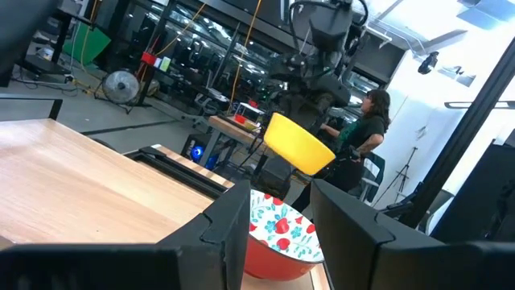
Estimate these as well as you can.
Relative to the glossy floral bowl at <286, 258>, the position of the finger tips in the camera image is higher.
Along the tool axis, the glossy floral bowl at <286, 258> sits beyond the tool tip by 0.074 m.
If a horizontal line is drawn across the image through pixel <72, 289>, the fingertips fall above it.
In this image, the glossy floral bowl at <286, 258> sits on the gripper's right.
